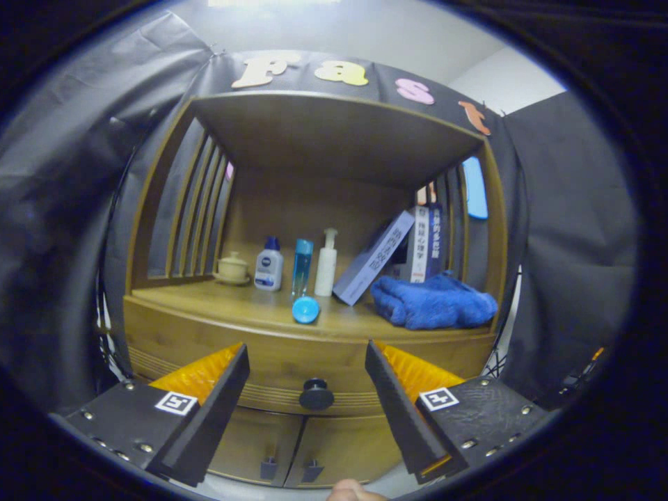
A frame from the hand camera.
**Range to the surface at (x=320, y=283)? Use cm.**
54.6 centimeters

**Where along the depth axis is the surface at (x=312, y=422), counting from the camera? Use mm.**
211 millimeters

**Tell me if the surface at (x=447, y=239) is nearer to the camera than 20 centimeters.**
No

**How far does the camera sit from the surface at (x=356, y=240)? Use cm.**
63.2 centimeters

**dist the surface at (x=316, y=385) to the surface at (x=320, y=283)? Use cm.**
34.6 centimeters

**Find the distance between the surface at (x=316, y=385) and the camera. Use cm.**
20.9 centimeters

